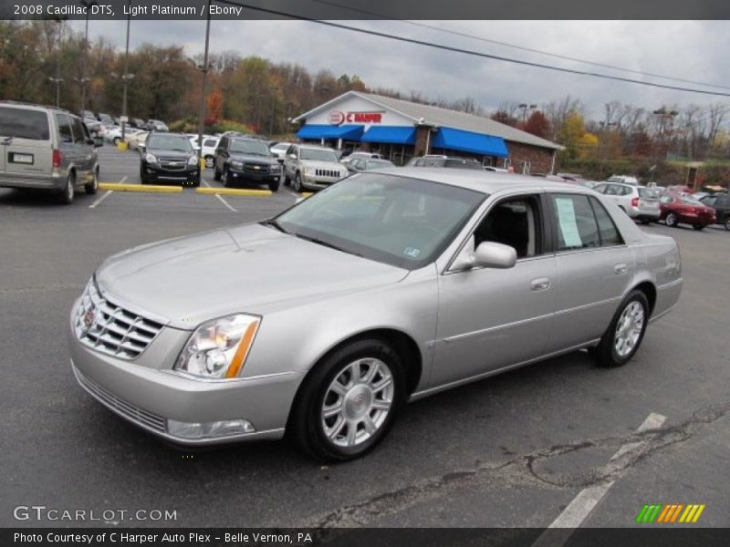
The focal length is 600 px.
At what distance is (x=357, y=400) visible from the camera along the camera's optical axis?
3312 millimetres

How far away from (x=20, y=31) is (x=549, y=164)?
52.5 metres

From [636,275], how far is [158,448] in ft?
13.4

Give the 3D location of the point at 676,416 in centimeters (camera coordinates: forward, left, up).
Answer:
(446, -230, -106)

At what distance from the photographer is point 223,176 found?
22.2 meters

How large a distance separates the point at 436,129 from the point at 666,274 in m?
36.3

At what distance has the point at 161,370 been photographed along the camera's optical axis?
111 inches

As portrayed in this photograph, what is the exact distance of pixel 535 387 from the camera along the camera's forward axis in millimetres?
4766

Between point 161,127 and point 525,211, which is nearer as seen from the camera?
point 525,211

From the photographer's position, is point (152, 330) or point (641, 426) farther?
point (641, 426)

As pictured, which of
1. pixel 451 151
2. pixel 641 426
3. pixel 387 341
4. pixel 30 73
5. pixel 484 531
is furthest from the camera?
pixel 30 73

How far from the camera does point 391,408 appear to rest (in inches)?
137

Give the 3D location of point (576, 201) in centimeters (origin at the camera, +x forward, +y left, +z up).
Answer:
(482, -169, 57)

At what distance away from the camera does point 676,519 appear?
3.13 metres

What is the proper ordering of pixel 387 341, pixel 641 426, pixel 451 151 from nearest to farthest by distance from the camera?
pixel 387 341 < pixel 641 426 < pixel 451 151

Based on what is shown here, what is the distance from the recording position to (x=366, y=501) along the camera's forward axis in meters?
3.02

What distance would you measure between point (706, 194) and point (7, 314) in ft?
107

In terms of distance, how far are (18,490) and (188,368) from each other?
97cm

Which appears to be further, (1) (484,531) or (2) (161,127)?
(2) (161,127)

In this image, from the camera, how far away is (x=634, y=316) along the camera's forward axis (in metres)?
5.41

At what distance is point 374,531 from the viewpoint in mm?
2783

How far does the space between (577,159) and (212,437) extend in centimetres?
7973

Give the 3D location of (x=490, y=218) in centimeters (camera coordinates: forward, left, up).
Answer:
(407, -85, 37)
